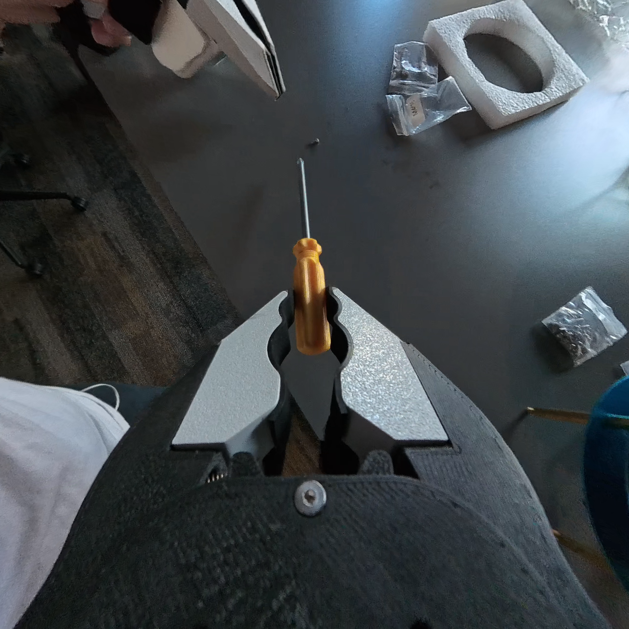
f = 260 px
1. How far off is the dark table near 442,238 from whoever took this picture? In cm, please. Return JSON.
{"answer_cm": 20.3}
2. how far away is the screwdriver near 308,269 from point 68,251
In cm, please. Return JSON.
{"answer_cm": 169.8}
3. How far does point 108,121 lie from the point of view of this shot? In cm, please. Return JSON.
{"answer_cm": 150.1}
